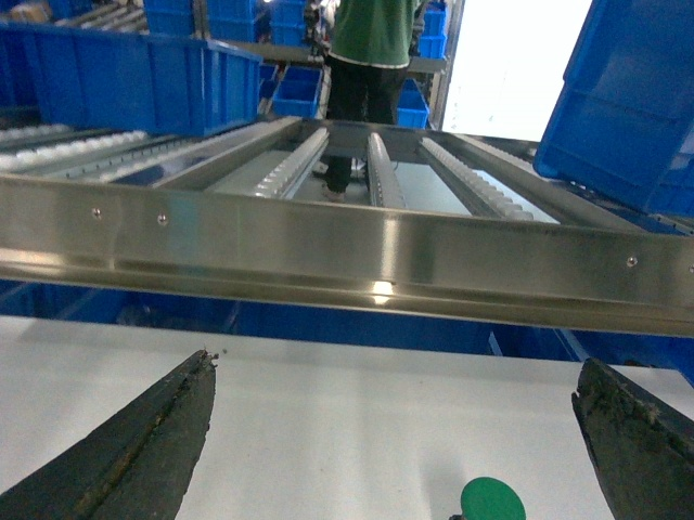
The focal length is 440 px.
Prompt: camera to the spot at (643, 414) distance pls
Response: 3.1 inches

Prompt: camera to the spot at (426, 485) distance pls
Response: 13.7 inches

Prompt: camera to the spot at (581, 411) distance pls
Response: 3.8 inches

